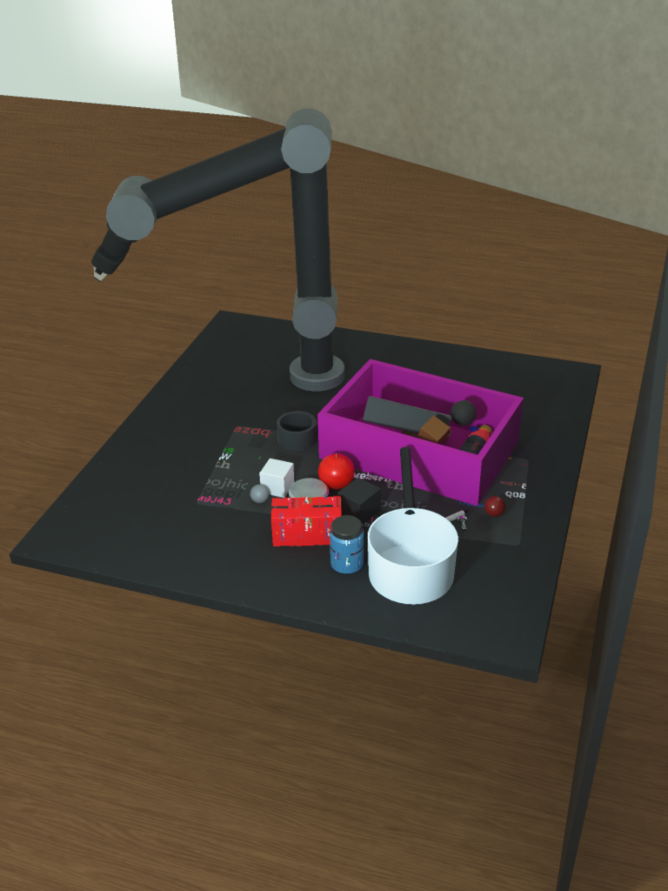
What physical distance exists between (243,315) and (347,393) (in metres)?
0.659

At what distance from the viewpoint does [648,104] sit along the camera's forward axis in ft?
15.641

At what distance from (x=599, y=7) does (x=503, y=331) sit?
1742 mm

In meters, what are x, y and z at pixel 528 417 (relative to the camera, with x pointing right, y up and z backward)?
(0.462, 0.067, -2.366)

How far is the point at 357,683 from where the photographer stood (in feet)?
8.857

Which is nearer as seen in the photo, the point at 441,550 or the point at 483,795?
the point at 441,550

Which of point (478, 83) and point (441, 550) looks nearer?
point (441, 550)

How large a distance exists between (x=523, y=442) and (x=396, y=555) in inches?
19.39

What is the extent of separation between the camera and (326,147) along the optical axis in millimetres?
2119

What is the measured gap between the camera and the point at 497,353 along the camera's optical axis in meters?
2.606

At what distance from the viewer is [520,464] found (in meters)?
2.216

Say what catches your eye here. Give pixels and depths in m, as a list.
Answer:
- jar (346, 544): 1.888 m
- ball (495, 506): 2.043 m

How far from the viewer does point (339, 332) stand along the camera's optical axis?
8.889 ft

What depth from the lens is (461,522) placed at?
204.1cm

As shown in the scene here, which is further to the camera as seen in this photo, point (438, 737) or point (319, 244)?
point (438, 737)

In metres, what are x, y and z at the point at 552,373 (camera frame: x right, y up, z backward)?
(0.554, 0.182, -2.522)

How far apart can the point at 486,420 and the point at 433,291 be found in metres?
2.362

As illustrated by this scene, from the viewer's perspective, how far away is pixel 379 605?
6.133ft
